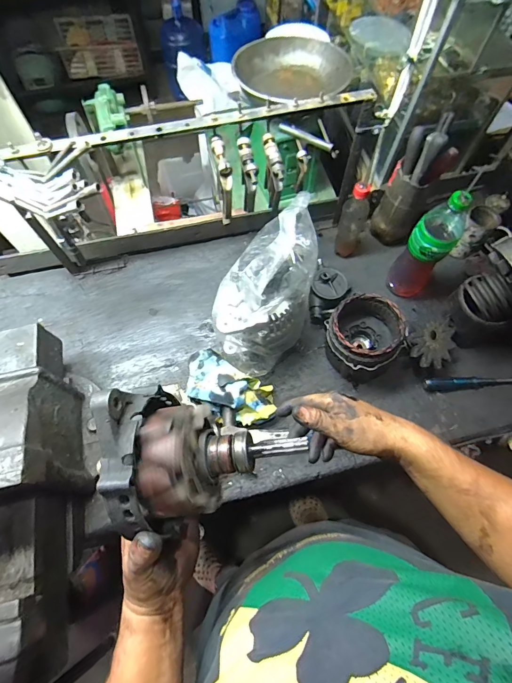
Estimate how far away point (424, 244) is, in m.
0.668
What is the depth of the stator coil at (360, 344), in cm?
71.9
